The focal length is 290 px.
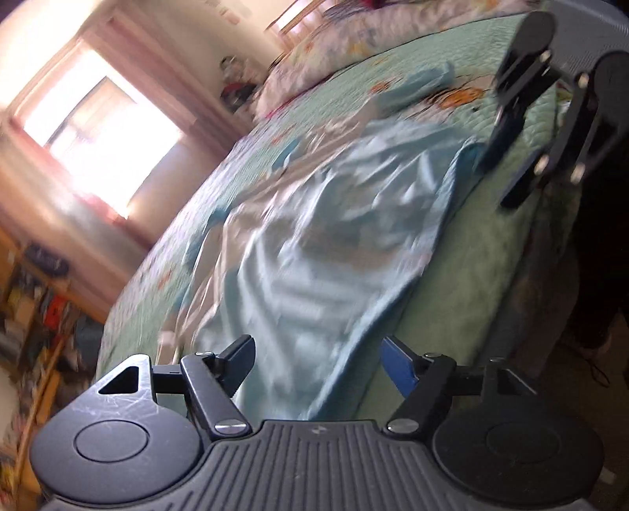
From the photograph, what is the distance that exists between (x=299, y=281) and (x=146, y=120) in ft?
8.942

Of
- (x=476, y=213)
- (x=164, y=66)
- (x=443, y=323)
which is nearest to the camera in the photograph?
(x=443, y=323)

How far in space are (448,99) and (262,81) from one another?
2.419 metres

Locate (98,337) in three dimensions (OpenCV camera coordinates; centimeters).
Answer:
(-167.0, 50.6, 173.8)

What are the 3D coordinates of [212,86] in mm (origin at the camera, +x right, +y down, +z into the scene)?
(-965, -1692, 2180)

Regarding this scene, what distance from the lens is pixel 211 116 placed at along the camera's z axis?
2.224 meters

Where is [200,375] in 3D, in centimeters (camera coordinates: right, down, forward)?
(-3.9, 3.4, 8.7)

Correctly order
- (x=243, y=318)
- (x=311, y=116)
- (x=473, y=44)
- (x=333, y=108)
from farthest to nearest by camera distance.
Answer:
(x=311, y=116)
(x=333, y=108)
(x=473, y=44)
(x=243, y=318)

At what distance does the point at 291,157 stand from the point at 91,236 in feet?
7.173

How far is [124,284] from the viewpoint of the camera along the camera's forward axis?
1.986 metres

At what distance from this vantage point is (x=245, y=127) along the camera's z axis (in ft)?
7.650

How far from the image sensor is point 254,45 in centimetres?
190.7

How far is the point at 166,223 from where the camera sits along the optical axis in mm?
2248

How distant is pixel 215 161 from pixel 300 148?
7.026 ft

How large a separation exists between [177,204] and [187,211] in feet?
3.576

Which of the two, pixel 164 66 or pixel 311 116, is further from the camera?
pixel 164 66

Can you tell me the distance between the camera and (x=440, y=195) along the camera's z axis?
226 mm

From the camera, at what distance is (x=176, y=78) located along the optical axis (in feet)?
6.466

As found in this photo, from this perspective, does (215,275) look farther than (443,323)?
Yes

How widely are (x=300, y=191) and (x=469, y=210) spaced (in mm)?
270

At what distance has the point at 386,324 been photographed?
0.195m

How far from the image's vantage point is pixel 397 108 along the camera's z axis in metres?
0.401

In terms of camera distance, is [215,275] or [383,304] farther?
[215,275]
